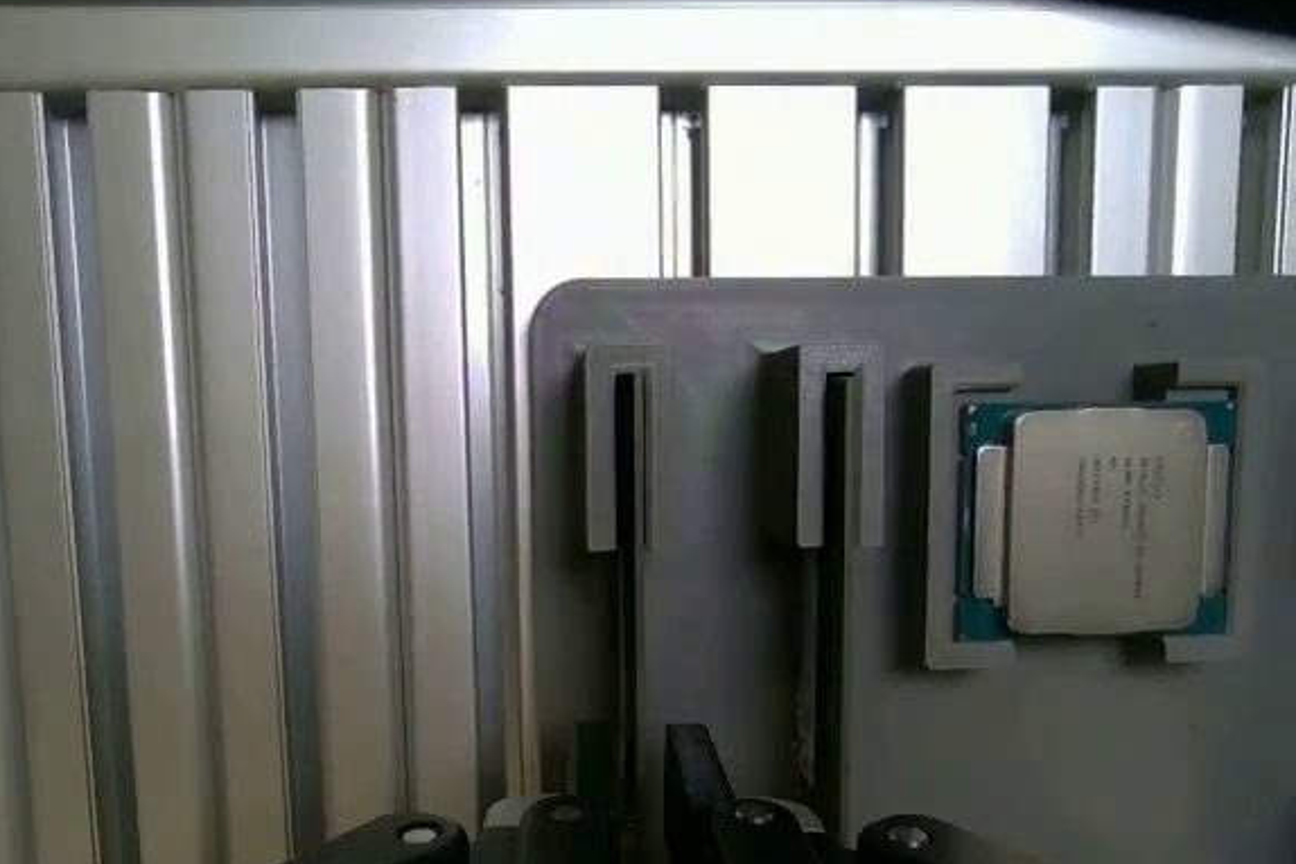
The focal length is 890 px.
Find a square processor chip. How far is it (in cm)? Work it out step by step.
Location: (1093, 506)
Opposite edges: (964, 521), (1225, 518)
Apparent span = √((1225 - 964)² + (521 - 518)²) = 261 px
True span ≈ 5.1 cm
Depth = focal length × true span / apparent span = 890 × 5.1 / 261 = 17.4 cm
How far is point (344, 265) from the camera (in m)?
0.177
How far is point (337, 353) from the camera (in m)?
0.178
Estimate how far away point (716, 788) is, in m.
0.127
